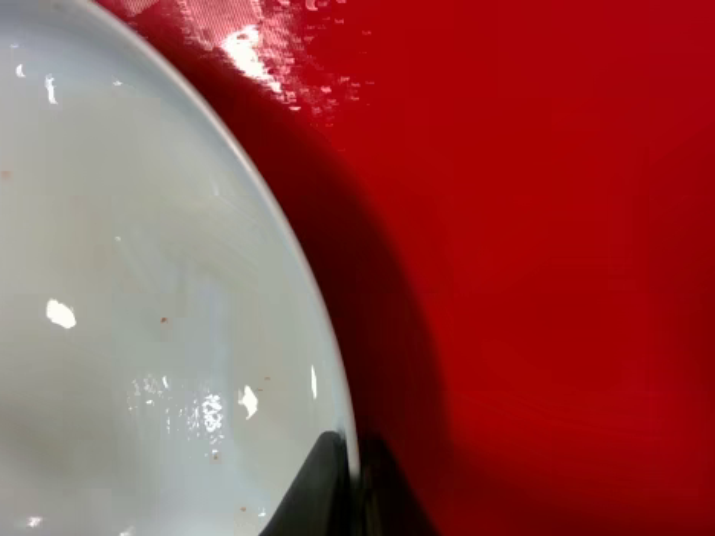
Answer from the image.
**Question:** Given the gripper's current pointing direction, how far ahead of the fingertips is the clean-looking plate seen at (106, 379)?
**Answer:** 2.7 centimeters

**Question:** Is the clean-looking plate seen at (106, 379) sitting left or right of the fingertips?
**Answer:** Left

